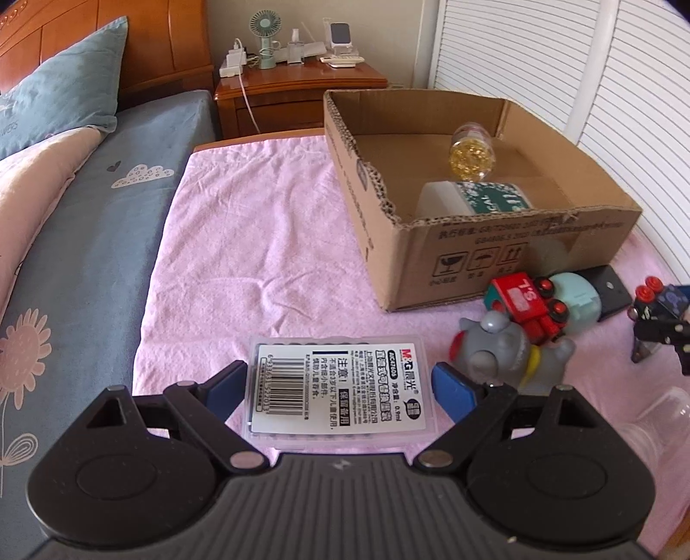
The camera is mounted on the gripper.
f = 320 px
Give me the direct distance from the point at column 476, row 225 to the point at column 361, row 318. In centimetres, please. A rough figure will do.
The distance is about 9 cm.
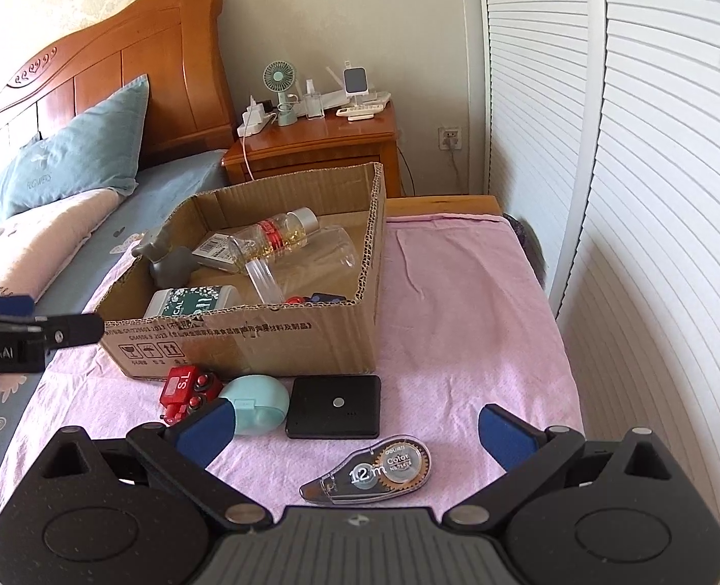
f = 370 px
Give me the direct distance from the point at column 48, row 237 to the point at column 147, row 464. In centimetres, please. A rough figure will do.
The distance is about 93 cm.
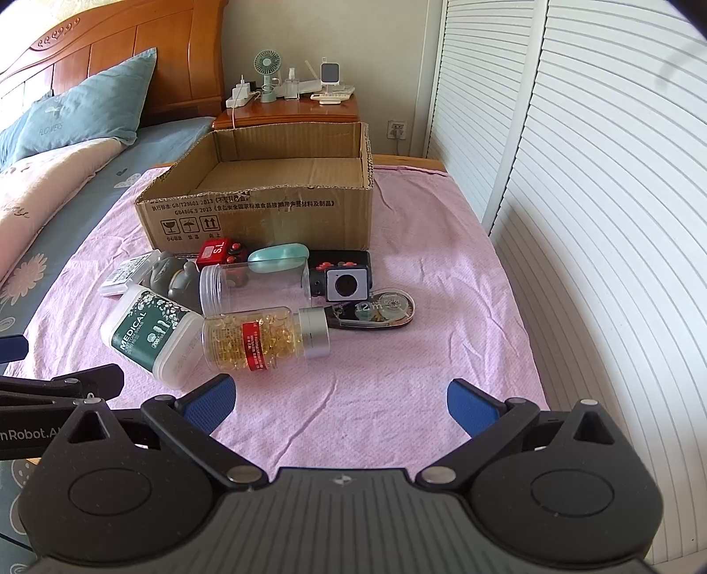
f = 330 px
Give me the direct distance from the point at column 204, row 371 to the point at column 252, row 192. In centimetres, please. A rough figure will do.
The distance is about 17 cm.
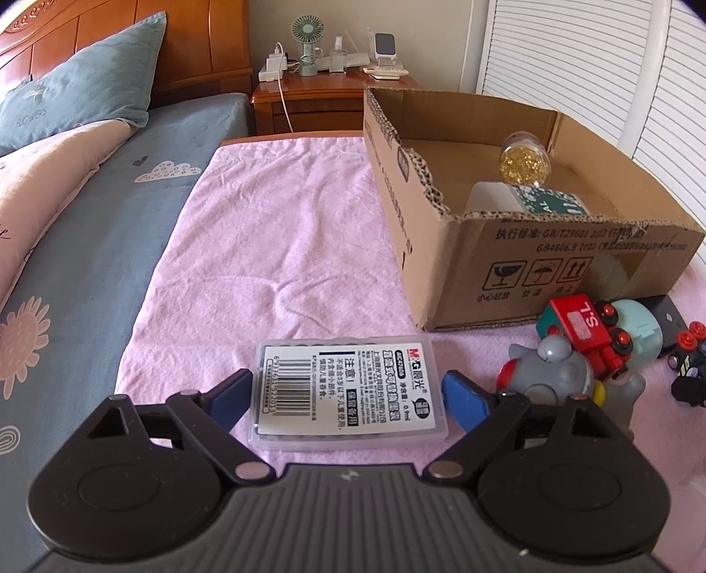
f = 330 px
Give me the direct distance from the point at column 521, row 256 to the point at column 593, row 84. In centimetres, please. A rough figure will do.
The distance is about 79 cm.
